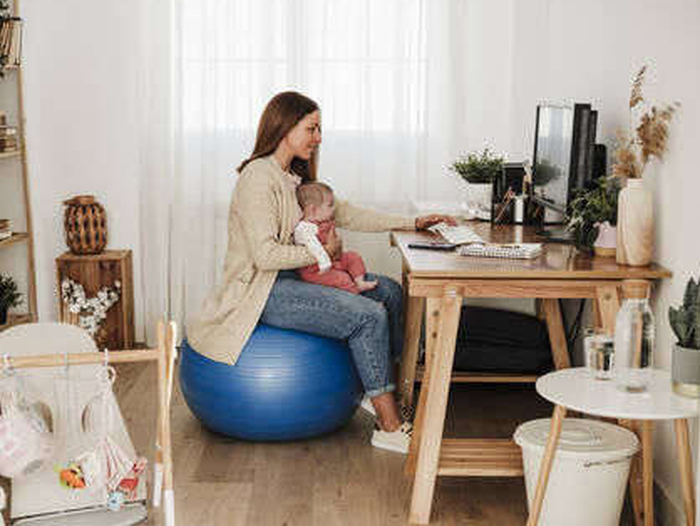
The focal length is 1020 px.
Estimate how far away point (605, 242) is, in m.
3.215
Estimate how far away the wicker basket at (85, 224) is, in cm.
486.7
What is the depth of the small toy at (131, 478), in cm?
264.5
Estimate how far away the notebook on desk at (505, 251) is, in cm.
324.0
